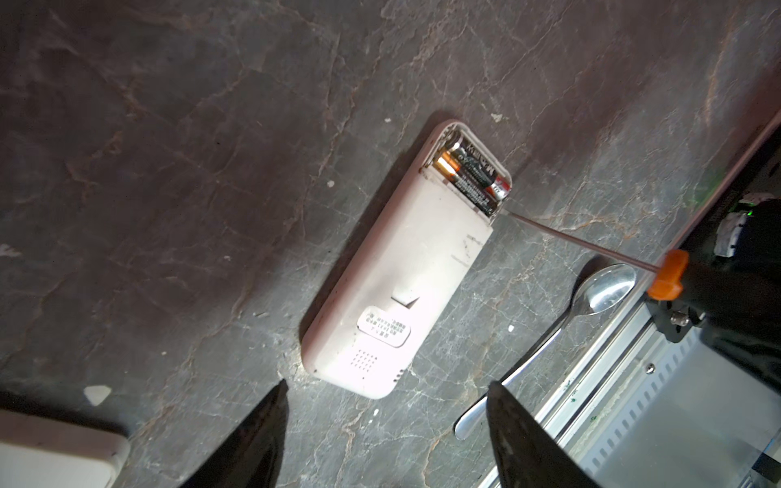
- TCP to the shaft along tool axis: 9.0 cm
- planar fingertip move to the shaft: Right 10.4 cm, up 1.7 cm
